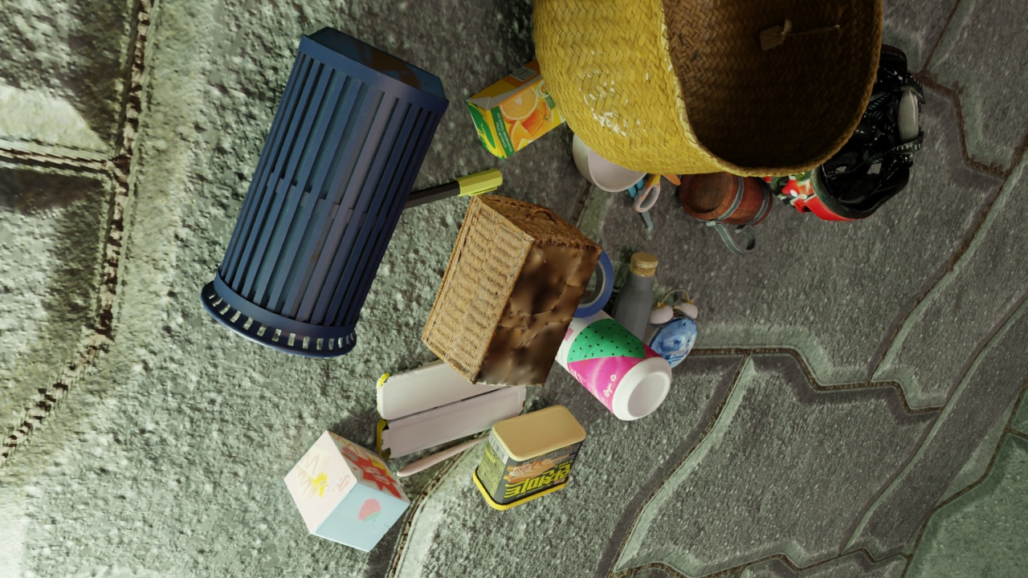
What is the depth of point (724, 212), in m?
0.92
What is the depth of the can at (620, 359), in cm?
91.6
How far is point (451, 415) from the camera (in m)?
0.90
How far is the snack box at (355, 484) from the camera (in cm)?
83.8
